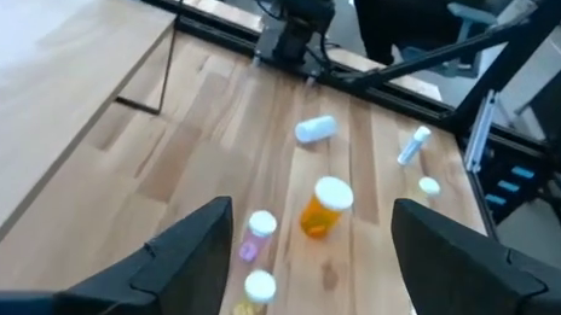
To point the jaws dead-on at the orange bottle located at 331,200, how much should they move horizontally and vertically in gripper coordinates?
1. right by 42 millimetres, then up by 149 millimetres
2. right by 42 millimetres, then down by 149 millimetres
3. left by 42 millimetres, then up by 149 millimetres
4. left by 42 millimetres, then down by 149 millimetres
2.
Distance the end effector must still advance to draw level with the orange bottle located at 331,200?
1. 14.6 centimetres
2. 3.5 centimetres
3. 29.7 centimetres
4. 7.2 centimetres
3.
